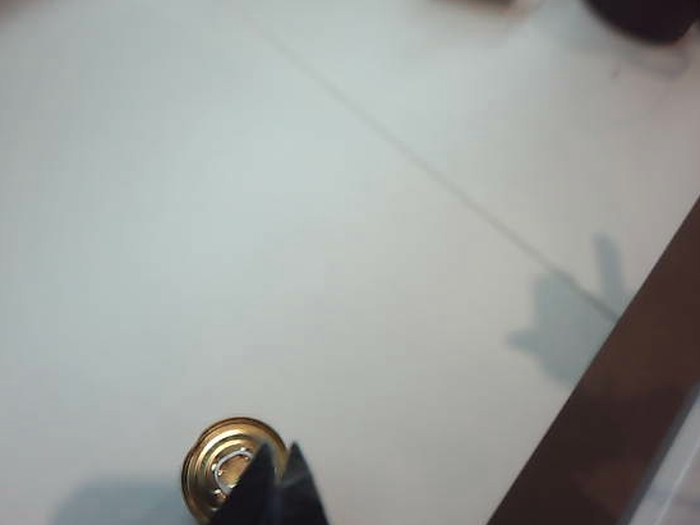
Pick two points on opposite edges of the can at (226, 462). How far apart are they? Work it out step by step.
Physical size ≈ 5.3 cm
Edge pixels: (183, 490), (275, 431)
Apparent size = √((275 - 183)² + (490 - 431)²) = 109 px
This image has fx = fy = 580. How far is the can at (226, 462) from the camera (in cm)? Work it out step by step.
Distance = focal length · physical size / apparent size = 580 · 5.3 / 109 = 28.2 cm
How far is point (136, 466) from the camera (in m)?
0.378
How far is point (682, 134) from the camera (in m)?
0.630
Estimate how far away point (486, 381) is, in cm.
45.0
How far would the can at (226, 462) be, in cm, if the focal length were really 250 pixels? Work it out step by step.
Distance = focal length · physical size / apparent size = 250 · 5.3 / 109 = 12.2 cm
